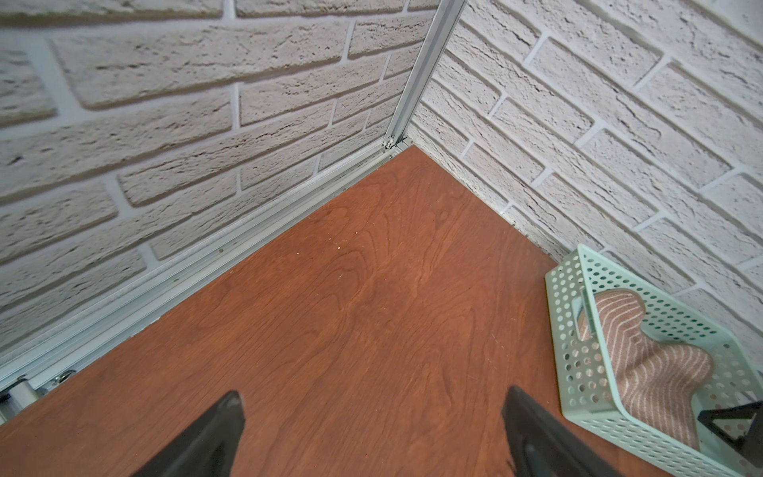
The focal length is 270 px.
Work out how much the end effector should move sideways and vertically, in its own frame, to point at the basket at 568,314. right by 29.2 centimeters and down by 18.6 centimeters
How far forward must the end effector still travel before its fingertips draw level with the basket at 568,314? roughly 25.4 centimeters
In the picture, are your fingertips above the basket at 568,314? no
